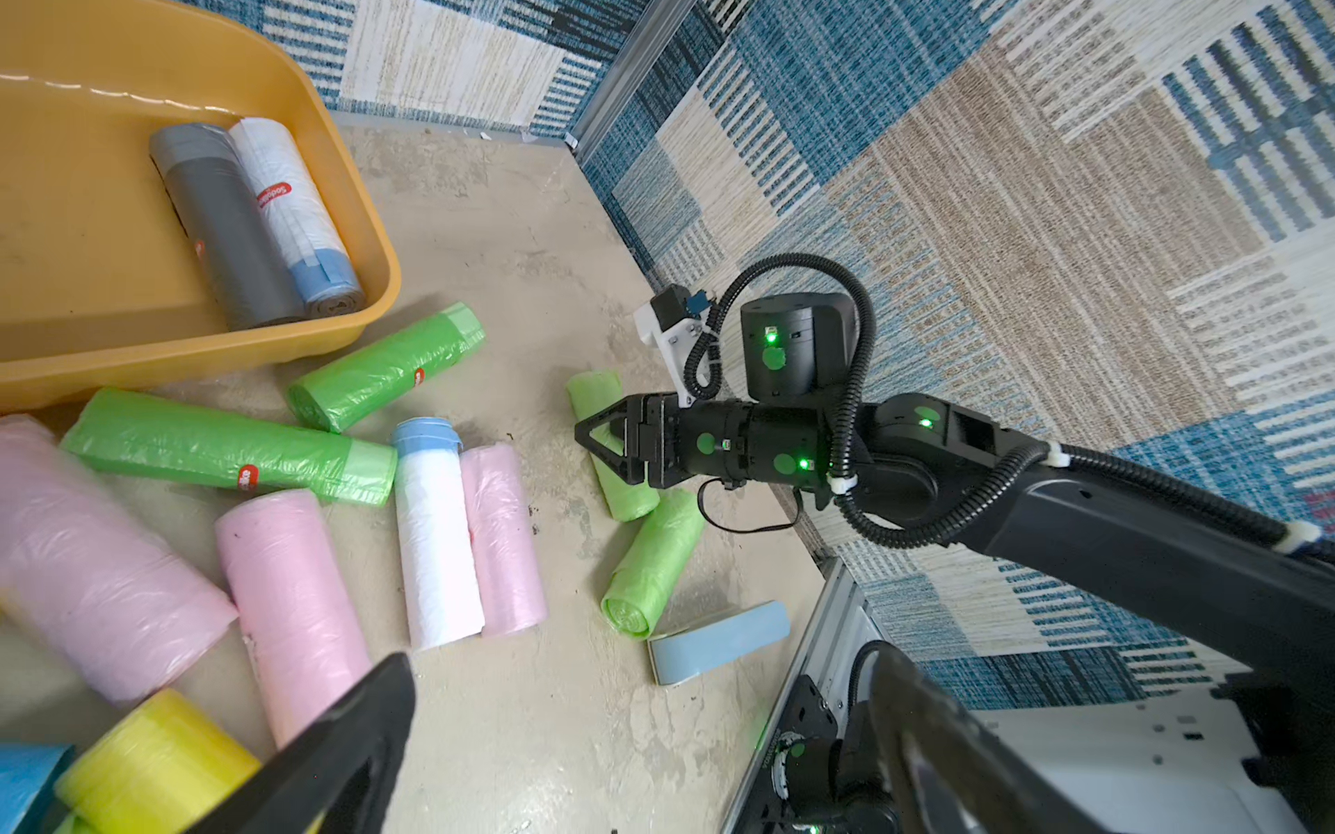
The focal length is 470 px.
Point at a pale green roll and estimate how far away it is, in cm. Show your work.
Pixel: (660, 551)
Opposite edges: (619, 630), (688, 492)
Span in the image = √((688 - 619)² + (630 - 492)²) = 154 px
Real span ≈ 13.5 cm
Depth = focal length · real span / span in the image = 470 · 13.5 / 154 = 41.2 cm
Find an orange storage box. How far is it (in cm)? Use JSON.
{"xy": [113, 71], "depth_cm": 31.5}
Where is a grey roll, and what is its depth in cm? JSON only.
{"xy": [192, 151], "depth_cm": 30.7}
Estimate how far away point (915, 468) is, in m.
0.267
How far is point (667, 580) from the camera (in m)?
0.411
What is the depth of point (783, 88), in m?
0.547
